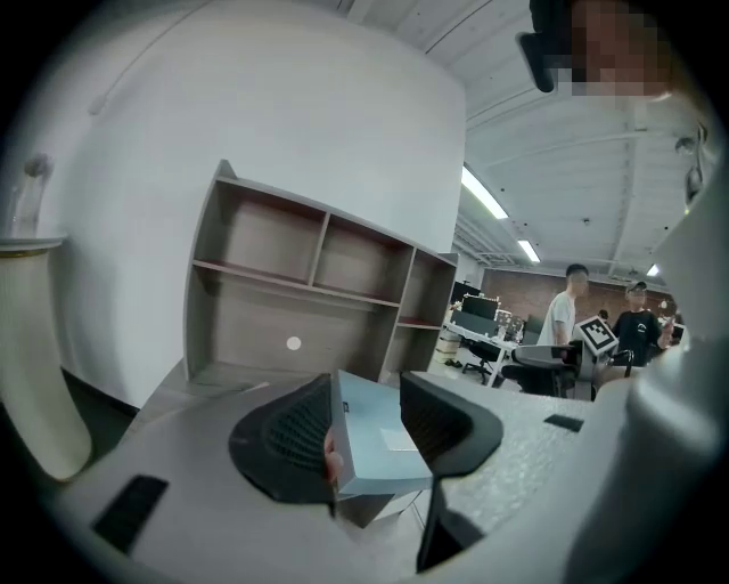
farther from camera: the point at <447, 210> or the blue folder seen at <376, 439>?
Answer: the point at <447, 210>
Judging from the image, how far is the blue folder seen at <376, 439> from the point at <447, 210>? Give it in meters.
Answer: 0.972 m
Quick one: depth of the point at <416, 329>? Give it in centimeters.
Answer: 81.5 cm
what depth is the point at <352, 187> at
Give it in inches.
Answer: 23.0 in
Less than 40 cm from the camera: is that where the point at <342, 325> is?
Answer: no
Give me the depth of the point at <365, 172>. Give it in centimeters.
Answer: 59.5 cm
